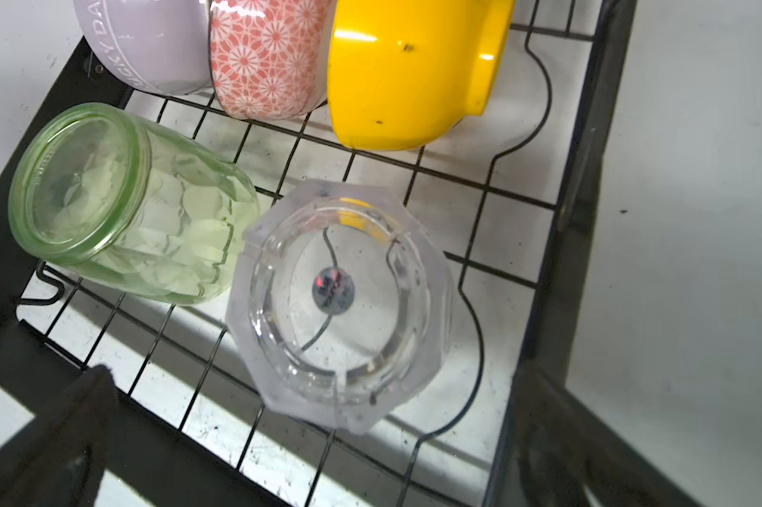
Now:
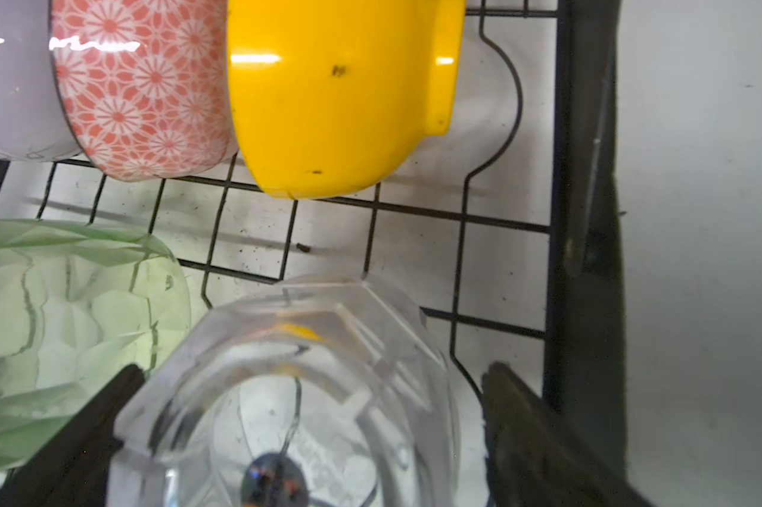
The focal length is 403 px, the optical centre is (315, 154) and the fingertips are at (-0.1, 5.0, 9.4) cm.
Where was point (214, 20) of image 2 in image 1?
[321, 2]
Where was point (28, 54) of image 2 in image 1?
[176, 10]
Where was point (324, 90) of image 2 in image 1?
[395, 60]
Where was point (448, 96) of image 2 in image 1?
[486, 84]
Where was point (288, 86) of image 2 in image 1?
[371, 54]
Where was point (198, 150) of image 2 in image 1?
[290, 98]
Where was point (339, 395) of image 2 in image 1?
[383, 241]
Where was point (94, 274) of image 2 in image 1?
[206, 172]
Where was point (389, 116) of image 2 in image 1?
[440, 93]
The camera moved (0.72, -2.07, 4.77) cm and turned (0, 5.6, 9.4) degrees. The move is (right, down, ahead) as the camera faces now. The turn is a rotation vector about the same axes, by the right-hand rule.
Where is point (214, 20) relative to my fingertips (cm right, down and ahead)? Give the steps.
In image 1: (321, 2)
Lens distortion: small
With the camera's turn undone = (321, 2) rotated by (0, -5.6, -9.4) degrees = (257, 5)
Shift in x = 257 − 214 = 43 px
Pixels from centre = 257 − 315 = -58 px
Depth = (focal length × move right − pixels from centre × move ahead) ÷ shift = (403 × 0.72 − (-58) × 4.77) ÷ 43 = (290.16 − (-276.66)) ÷ 43 = 566.82 ÷ 43 = 13.2 cm
Right of the camera ≈ -3.3 cm
Down from the camera ≈ -4.1 cm
From the fingertips = (right, down, depth) − fingertips = (-3.3, -4.1, 13.2) − (-0.1, 5.0, 9.4) = (-3.2, -9.1, 3.8) cm
Would the fingertips close on that exact spot? no
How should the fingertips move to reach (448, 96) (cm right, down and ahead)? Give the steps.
In image 1: (486, 84)
Lens distortion: small
With the camera's turn undone = (486, 84) rotated by (0, -5.6, -9.4) degrees = (428, 63)
Shift in y = 63 − 96 = -33 px
Pixels from centre = 63 − 154 = -91 px
Depth = (focal length × move down − pixels from centre × move ahead) ÷ shift = (403 × (-2.07) − (-91) × 4.77) ÷ (-33) = (-834.21 − (-434.07)) ÷ (-33) = -400.14 ÷ (-33) = 12.1 cm
Right of the camera = (x − centre x) × depth ÷ focal length = (448 − 315) × 12.1 ÷ 403 = 4.0 cm
Down from the camera = (y − centre y) × depth ÷ focal length = (96 − 154) × 12.1 ÷ 403 = -1.7 cm
From the fingertips = (right, down, depth) − fingertips = (4.0, -1.7, 12.1) − (-0.1, 5.0, 9.4) = (4.1, -6.7, 2.7) cm
Would the fingertips close on that exact spot? no
